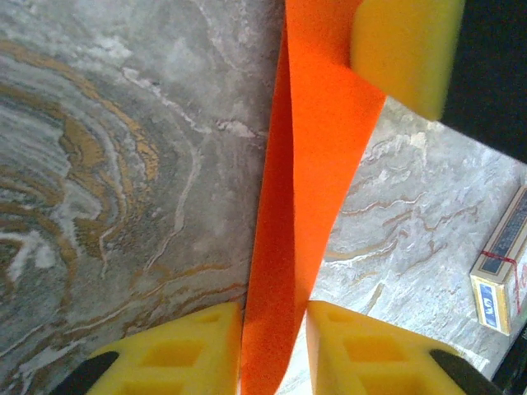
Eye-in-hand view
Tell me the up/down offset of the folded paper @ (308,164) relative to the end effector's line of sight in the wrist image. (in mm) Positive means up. 40
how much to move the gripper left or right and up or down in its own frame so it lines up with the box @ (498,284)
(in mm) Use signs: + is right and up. (136, -58)
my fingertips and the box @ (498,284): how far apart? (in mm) 170
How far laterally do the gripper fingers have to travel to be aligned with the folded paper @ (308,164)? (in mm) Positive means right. 10
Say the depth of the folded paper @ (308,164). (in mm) 94
